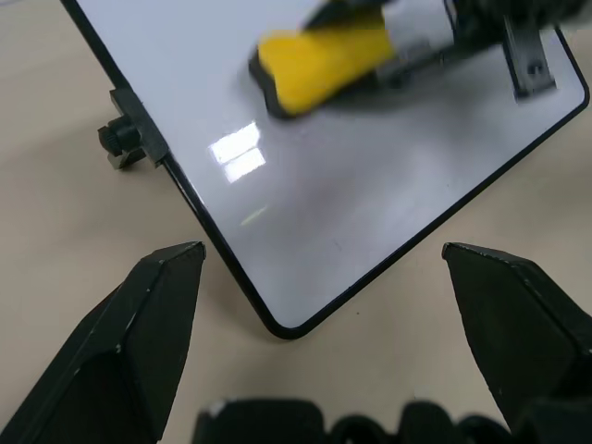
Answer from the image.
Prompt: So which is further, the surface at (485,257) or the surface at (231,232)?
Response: the surface at (231,232)

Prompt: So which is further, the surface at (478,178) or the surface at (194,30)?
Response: the surface at (478,178)

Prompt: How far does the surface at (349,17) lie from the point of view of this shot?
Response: approx. 16.2 centimetres

